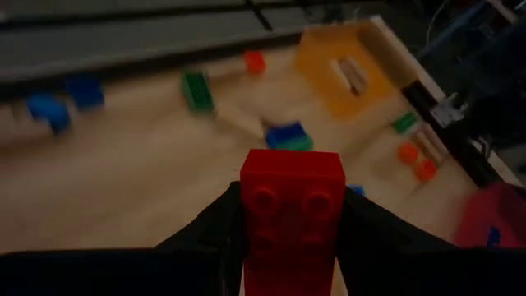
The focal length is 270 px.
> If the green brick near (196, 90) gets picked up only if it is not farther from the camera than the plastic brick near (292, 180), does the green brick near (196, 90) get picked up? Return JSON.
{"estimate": "no"}
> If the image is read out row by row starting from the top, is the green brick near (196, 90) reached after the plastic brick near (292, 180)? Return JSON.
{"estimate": "no"}
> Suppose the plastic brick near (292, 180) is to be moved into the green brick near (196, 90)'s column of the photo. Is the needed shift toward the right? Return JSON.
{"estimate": "no"}
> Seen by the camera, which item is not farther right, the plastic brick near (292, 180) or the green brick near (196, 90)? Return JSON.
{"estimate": "the green brick"}
